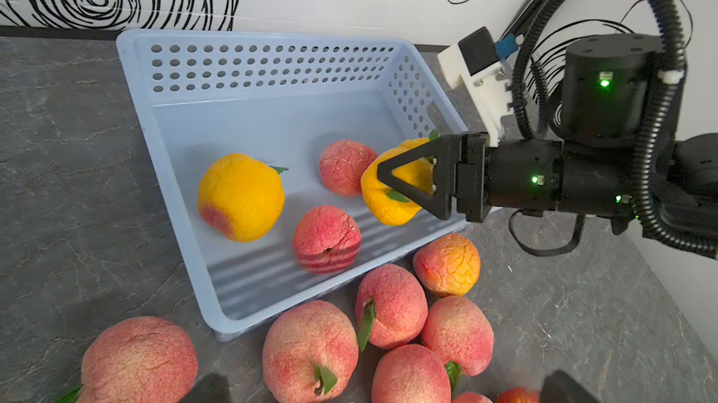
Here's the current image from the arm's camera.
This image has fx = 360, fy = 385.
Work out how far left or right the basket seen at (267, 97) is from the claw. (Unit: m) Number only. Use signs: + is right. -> -0.141
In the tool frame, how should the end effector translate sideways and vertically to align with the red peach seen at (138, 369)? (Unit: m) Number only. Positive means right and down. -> [-0.147, 0.102]
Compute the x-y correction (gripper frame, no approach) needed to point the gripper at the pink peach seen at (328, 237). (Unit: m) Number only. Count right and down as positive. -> [-0.049, 0.098]
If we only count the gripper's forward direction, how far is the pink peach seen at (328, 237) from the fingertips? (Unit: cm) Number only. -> 20.5
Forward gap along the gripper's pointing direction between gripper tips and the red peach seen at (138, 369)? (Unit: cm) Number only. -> 8.3
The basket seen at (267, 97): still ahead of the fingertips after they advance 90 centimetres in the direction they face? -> Nope.
